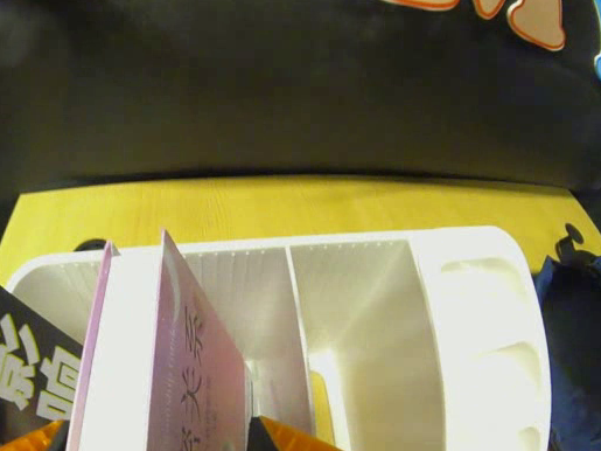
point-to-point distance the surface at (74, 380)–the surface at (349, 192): 45 centimeters
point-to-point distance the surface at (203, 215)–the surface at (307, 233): 13 centimeters
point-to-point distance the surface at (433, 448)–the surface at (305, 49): 36 centimeters
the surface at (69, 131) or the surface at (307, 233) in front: the surface at (69, 131)
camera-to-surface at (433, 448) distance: 18 centimeters
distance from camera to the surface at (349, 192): 54 centimeters
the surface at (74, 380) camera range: 16 centimeters
